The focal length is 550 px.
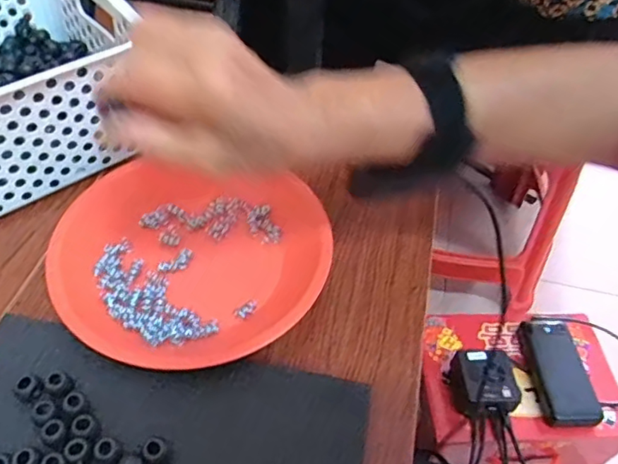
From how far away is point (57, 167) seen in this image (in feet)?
1.442

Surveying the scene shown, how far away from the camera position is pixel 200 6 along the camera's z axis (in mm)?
574

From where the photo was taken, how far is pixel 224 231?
43.4 cm

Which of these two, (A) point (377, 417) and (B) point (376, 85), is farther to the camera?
(A) point (377, 417)

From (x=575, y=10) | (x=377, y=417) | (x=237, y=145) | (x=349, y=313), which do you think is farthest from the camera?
(x=575, y=10)

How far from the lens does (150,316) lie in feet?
1.240

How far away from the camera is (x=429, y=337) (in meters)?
0.829

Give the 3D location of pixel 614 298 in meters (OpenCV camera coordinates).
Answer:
(0.592, 0.129, 1.065)

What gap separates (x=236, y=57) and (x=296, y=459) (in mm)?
229

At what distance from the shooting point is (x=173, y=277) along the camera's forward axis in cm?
40.3

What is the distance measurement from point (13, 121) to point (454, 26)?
0.482 metres

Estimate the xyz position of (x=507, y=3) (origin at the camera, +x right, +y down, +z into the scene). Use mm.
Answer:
(218, -250, 602)

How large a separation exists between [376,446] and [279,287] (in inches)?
5.02

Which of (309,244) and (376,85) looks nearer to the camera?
(376,85)

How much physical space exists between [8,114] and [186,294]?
0.175m

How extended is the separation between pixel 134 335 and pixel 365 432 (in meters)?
0.160

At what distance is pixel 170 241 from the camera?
0.424m

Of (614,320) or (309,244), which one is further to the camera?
(614,320)

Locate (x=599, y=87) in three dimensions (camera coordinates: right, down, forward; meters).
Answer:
(0.154, -0.076, 0.290)

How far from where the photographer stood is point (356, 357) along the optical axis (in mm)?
376

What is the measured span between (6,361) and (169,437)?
4.68 inches

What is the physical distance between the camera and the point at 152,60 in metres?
0.273

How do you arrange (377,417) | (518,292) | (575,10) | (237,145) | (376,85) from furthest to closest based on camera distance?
(518,292)
(575,10)
(377,417)
(376,85)
(237,145)
